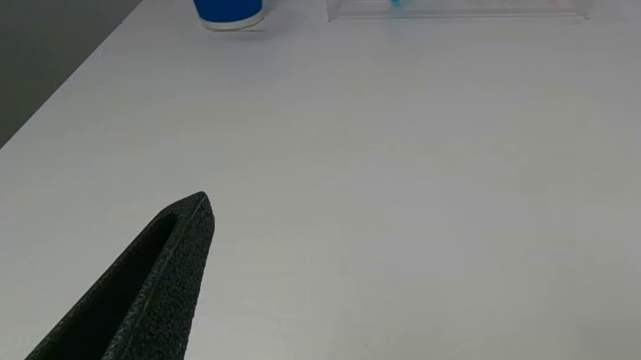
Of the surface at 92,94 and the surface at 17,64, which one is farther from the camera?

The surface at 17,64

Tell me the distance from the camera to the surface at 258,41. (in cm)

About 51.5 centimetres

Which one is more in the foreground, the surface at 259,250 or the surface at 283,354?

The surface at 283,354

